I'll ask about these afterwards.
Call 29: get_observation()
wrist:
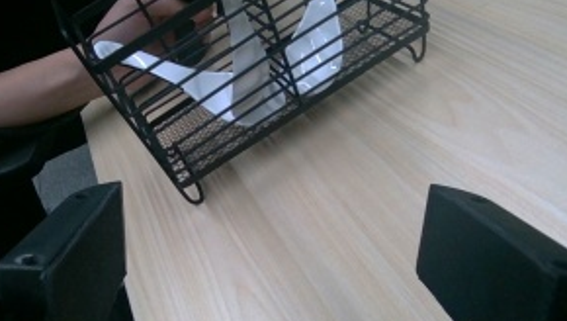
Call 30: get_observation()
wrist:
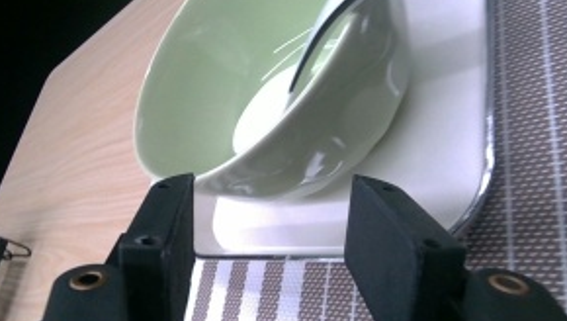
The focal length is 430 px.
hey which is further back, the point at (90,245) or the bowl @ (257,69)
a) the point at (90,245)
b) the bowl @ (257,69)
a)
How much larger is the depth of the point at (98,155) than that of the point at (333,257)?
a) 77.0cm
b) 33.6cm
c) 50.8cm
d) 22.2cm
d)
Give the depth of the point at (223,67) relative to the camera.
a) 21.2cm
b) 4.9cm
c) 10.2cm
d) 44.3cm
a)
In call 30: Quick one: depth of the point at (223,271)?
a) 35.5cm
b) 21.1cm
b)
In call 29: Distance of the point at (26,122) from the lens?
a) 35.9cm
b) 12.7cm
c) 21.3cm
a)
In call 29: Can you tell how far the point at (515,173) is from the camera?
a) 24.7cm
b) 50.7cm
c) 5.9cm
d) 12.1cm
a)
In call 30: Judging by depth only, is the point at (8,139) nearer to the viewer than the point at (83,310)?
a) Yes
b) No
b)
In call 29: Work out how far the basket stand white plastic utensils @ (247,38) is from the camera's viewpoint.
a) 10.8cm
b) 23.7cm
b)
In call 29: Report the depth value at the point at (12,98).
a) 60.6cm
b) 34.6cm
b)
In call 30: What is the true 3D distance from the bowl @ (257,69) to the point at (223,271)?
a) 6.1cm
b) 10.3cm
b)
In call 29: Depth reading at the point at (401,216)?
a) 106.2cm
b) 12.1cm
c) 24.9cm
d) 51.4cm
c)
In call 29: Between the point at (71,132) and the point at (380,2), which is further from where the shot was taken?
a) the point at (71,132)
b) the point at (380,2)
a)
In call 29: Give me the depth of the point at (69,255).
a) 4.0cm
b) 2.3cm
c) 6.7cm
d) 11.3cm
c)
